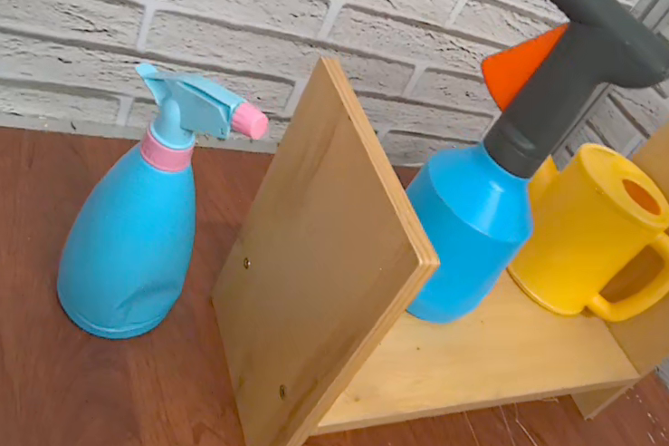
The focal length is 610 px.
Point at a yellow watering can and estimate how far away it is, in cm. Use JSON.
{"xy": [598, 208], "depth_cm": 50.1}
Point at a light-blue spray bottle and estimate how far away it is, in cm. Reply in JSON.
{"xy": [128, 249], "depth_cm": 38.5}
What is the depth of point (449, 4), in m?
0.66
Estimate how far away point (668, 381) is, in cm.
76.8
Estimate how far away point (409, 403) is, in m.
0.41
